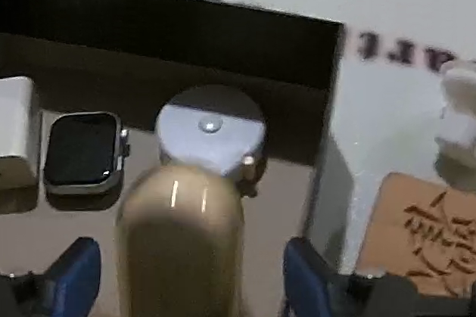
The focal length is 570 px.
Give me the width of the smartwatch, please.
a. 75 mm
b. 39 mm
b
From the camera, how far is the smartwatch?
a. 486 mm
b. 264 mm
b
What is the depth value of the wooden block at (434, 234)?
a. 219 mm
b. 439 mm
a
